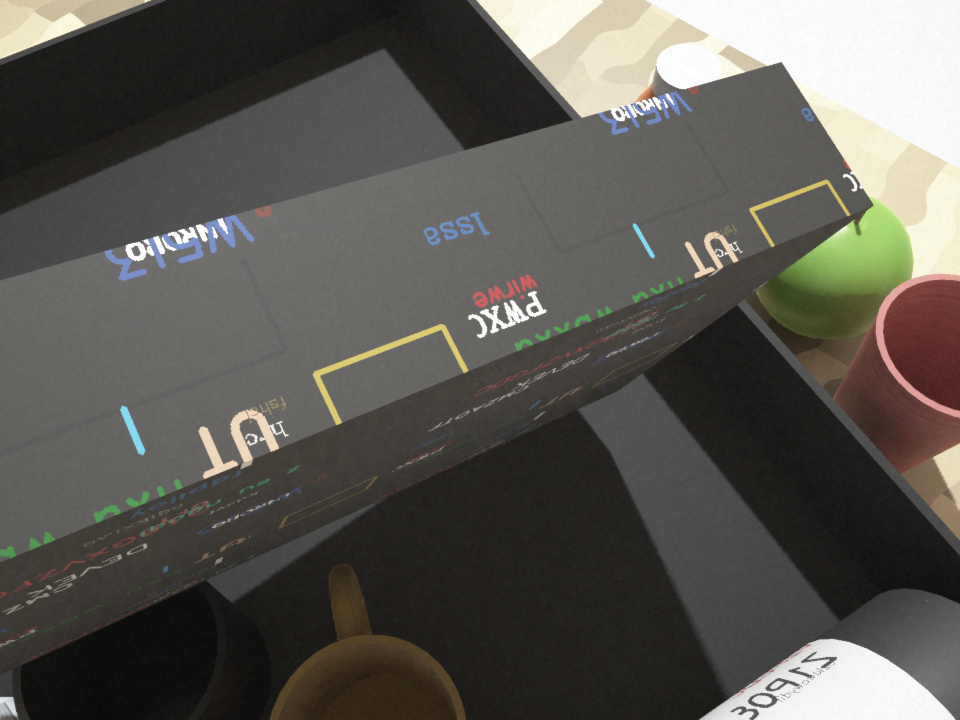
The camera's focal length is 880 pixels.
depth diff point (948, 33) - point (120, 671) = 137 cm
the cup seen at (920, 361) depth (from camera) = 42 cm
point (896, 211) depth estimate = 51 cm
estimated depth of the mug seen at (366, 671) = 37 cm
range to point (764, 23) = 177 cm
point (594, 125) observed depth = 24 cm
